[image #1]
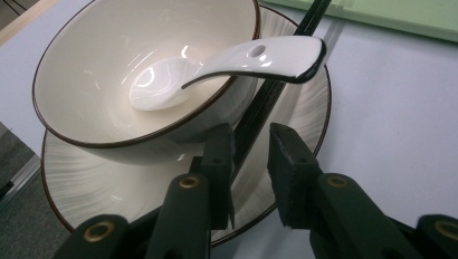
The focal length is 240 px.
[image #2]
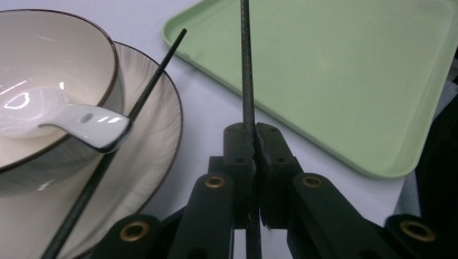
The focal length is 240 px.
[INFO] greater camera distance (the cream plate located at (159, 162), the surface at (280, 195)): the cream plate located at (159, 162)
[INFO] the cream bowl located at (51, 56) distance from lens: 15.9 centimeters
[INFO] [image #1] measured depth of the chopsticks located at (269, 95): 12.7 centimeters
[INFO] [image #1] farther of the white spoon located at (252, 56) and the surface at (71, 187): the surface at (71, 187)
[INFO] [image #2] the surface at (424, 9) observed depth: 34.3 centimeters
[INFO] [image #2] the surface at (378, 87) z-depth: 24.8 centimeters
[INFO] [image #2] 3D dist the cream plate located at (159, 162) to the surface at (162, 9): 20.8 centimeters
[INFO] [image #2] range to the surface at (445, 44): 30.0 centimeters
